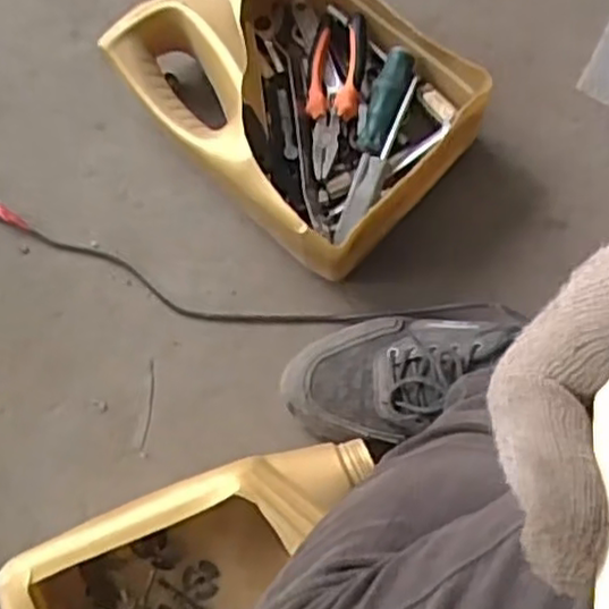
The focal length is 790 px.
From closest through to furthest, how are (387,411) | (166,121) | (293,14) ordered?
1. (387,411)
2. (166,121)
3. (293,14)

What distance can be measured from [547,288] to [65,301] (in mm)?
433

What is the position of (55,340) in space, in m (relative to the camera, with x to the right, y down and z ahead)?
(-0.219, 0.033, 0.702)

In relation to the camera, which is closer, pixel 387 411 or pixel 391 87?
pixel 387 411

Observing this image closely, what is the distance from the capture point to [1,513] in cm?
66.5

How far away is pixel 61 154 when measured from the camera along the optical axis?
0.743 metres

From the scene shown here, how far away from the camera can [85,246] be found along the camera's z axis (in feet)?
2.378

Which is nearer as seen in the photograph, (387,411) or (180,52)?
(387,411)

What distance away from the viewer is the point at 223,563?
0.643 meters

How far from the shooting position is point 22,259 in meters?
0.722

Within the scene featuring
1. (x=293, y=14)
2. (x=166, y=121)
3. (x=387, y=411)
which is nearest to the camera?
(x=387, y=411)

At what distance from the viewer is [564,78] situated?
2.607 feet

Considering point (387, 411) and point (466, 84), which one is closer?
point (387, 411)

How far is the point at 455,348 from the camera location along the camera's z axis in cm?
59.8

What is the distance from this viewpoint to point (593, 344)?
0.640 ft

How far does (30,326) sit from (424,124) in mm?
401

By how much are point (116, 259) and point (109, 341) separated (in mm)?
77

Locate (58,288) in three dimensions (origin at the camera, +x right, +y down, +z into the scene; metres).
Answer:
(-0.219, -0.013, 0.715)

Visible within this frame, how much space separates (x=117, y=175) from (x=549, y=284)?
1.329 ft

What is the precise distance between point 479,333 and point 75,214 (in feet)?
1.248

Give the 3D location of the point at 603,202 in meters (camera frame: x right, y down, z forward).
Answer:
(0.263, -0.089, 0.689)

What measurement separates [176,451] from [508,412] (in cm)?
51.5

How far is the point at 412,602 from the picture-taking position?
0.263 meters
